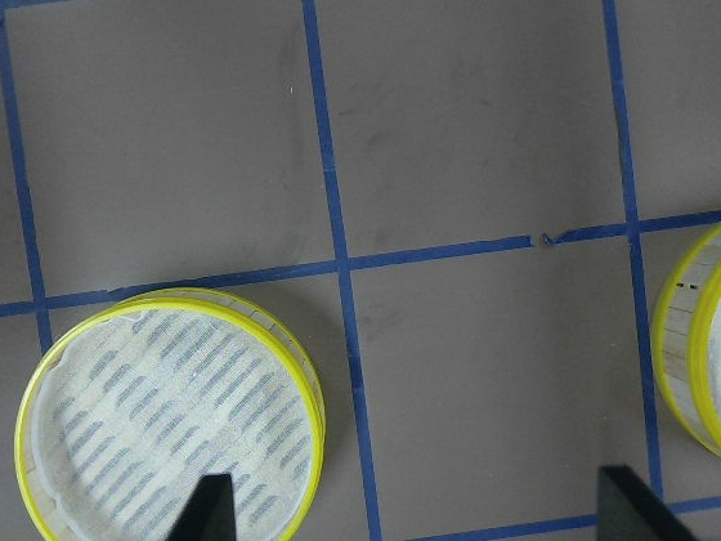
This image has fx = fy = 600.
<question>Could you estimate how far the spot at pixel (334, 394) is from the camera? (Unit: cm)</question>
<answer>48.7 cm</answer>
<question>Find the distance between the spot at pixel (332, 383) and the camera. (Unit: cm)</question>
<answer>48.6 cm</answer>
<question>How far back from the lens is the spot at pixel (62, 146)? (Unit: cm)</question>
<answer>47.3 cm</answer>
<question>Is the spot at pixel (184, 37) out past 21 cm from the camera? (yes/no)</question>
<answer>Yes</answer>
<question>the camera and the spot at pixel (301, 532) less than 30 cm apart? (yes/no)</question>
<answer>No</answer>
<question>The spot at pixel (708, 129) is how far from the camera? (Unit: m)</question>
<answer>0.472 m</answer>
